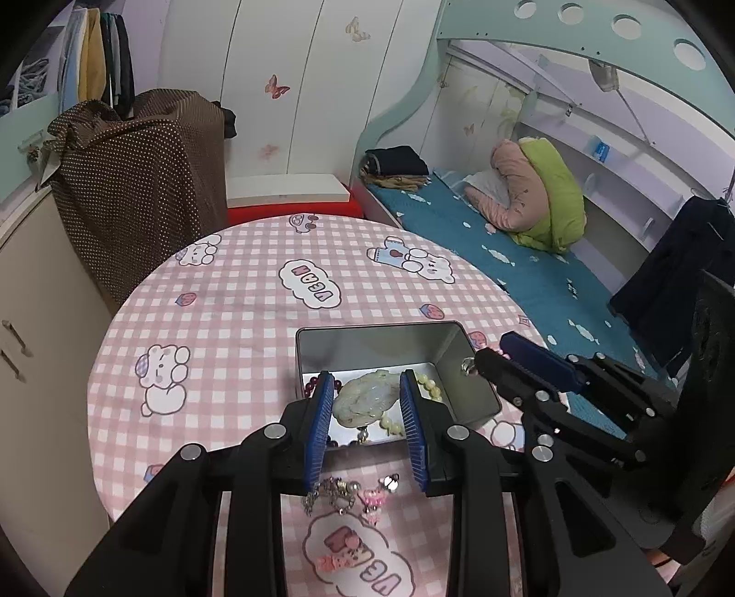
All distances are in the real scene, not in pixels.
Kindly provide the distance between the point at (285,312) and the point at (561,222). Approximately 1.469 m.
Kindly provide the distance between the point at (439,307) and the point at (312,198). Approximately 1.129 m.
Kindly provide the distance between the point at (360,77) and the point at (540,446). Approximately 1.644 m.
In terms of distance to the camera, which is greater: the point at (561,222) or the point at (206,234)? The point at (561,222).
